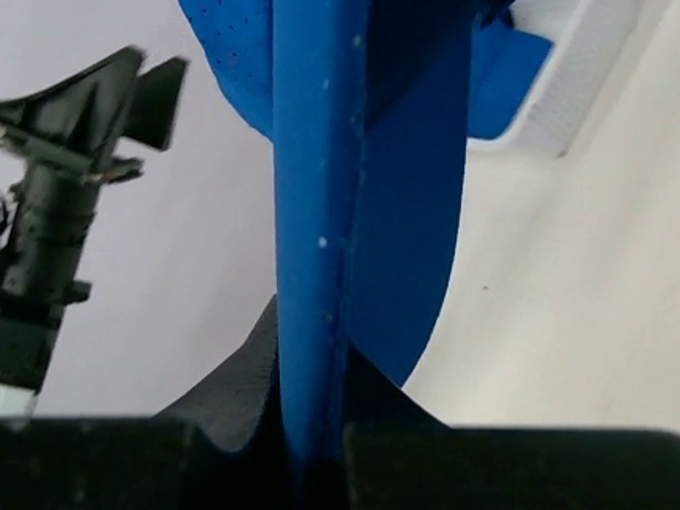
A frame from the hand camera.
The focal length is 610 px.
Question: Which has the lower depth value, pixel column 138, row 14 or pixel column 571, row 291?
Answer: Pixel column 571, row 291

Question: How far is pixel column 16, row 119 from me, looking through this camera?
Answer: 39 cm

Question: What distance separates pixel column 2, row 393 from the camera?
Answer: 49 cm

Question: Am I right that pixel column 44, row 208 is closer to the camera than pixel column 372, row 388, or not?
Answer: No

Question: I want to know how far pixel column 571, row 291 is from pixel column 372, row 388.
Answer: 59 cm

Question: Looking at this photo, what's the depth of pixel column 191, row 357?
Answer: 95 cm

Question: Straight-line distance, pixel column 138, row 14 to pixel column 191, row 357?
Answer: 51 cm

